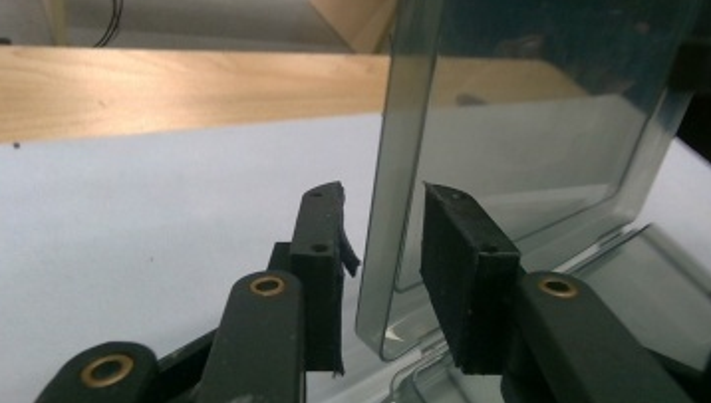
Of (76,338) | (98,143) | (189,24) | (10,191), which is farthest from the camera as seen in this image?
(189,24)

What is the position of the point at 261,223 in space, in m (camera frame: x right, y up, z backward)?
(-0.042, -0.010, -0.188)

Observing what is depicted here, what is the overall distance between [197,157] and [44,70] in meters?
0.11

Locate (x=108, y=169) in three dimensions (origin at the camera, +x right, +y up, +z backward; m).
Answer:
(-0.103, 0.013, -0.175)

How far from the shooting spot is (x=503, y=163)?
0.16m

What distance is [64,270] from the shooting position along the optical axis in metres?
0.14

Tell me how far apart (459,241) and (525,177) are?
0.336 feet

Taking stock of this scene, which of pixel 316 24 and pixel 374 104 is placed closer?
pixel 374 104

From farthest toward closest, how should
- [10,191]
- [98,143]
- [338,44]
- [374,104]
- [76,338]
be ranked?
[338,44] → [374,104] → [98,143] → [10,191] → [76,338]

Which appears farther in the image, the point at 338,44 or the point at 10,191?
the point at 338,44

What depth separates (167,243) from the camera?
0.16m

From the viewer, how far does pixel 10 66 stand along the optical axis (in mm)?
222

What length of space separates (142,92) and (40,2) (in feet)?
5.07

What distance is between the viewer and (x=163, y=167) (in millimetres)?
188

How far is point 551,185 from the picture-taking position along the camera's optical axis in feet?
0.62

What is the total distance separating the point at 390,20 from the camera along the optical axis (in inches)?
69.35

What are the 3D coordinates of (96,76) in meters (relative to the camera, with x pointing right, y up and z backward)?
(-0.148, 0.072, -0.242)

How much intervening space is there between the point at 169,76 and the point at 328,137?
110 millimetres

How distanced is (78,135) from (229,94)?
0.316 ft

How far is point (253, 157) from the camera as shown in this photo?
0.703 ft

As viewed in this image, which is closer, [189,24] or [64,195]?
[64,195]

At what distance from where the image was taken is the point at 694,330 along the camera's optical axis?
0.725 feet

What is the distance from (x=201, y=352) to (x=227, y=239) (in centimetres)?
11.0
